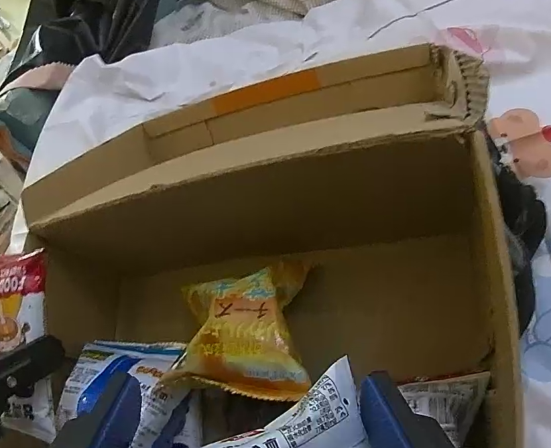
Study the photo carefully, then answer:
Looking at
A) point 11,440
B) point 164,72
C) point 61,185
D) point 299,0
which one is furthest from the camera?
point 299,0

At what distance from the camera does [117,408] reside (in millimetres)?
89

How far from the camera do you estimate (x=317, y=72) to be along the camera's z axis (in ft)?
1.08

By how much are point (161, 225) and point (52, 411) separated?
4.92 inches

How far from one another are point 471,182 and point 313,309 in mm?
124

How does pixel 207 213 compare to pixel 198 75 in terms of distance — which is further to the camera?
pixel 198 75

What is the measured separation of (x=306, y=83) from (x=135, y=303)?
0.759 ft

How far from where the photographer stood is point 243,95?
35.6 cm

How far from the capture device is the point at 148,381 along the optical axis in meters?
0.22

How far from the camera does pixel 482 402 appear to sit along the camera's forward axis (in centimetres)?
16.8

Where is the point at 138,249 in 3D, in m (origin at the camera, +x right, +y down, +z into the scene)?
(-0.094, 0.016, 0.271)

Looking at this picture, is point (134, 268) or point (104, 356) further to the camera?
point (134, 268)

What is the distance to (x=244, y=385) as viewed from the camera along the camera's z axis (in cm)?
19.3

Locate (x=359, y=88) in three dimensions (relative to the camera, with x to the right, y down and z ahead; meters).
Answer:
(0.070, -0.114, 0.323)

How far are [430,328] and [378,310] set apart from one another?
0.03 meters

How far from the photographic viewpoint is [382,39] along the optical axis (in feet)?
1.68

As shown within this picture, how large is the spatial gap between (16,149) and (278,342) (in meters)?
0.51

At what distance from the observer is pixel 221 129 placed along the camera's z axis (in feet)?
1.22

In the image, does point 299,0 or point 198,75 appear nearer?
point 198,75

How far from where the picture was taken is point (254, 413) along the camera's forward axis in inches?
8.28

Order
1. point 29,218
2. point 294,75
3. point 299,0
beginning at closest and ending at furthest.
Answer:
point 29,218 → point 294,75 → point 299,0

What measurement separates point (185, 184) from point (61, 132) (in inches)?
16.34

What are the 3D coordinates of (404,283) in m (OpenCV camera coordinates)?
(0.077, 0.034, 0.233)
